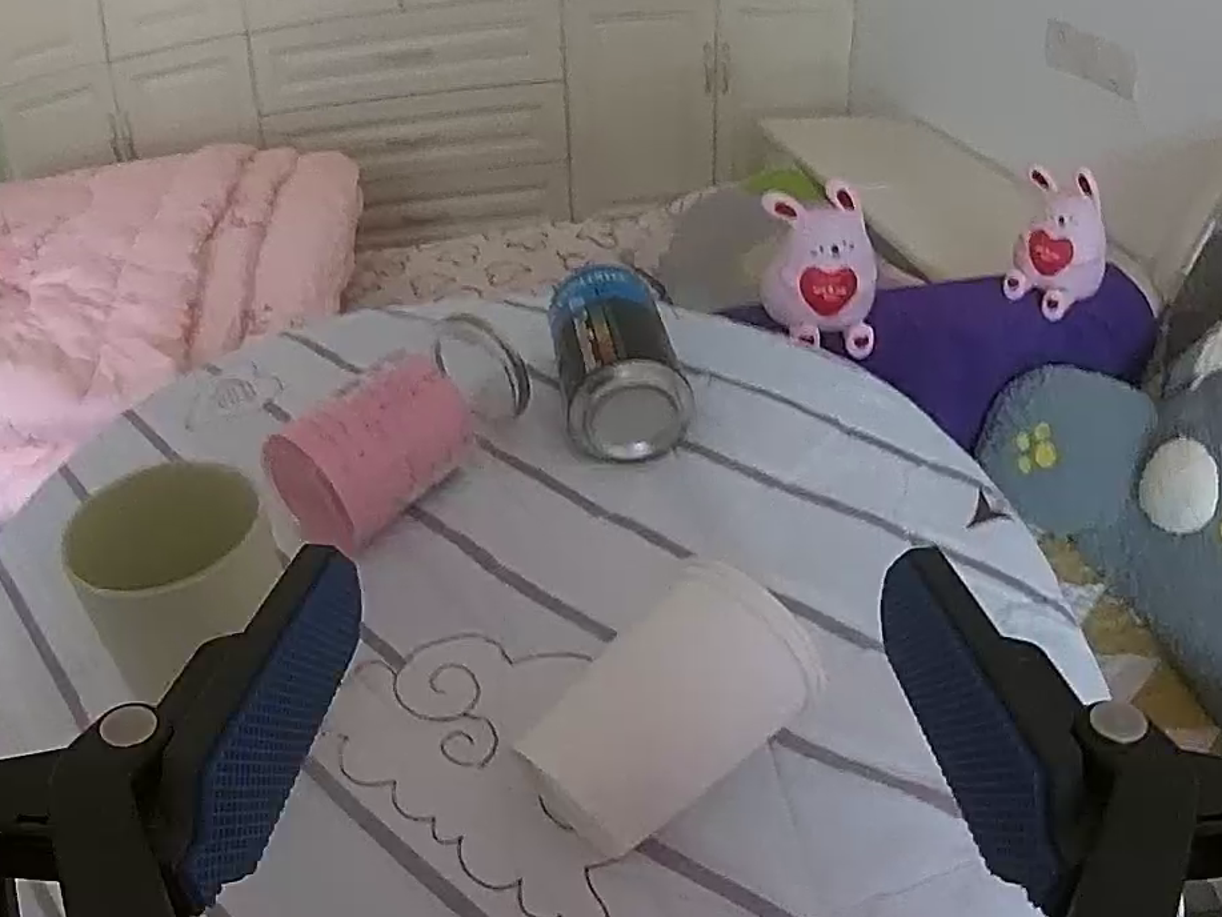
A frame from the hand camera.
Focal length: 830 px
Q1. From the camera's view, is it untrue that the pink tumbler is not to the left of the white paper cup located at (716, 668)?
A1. yes

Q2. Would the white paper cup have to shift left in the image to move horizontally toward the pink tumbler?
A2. yes

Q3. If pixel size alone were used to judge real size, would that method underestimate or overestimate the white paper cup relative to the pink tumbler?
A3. overestimate

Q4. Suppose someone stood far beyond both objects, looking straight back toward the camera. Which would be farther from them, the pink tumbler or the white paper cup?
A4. the white paper cup

